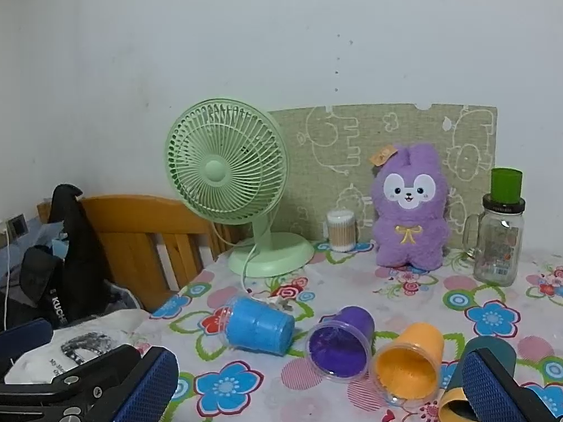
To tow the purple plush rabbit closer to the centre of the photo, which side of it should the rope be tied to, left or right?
Left.
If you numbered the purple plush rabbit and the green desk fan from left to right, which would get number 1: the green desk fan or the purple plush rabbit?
The green desk fan.
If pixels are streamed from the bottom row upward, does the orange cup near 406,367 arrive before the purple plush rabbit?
Yes.
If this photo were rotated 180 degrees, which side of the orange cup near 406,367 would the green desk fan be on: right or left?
Right.
